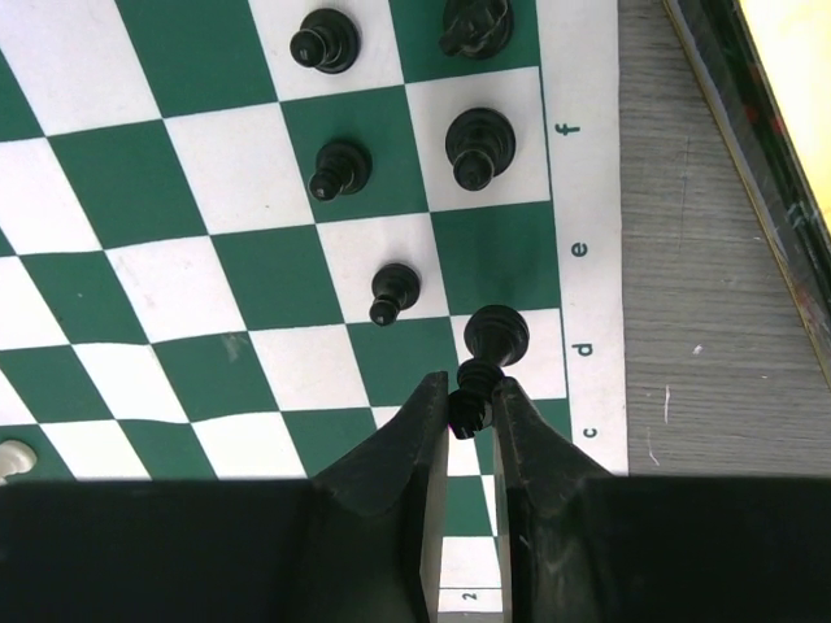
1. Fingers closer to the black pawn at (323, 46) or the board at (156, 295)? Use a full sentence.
Of the two candidates, the board and the black pawn at (323, 46), the one nearest the TCP is the black pawn.
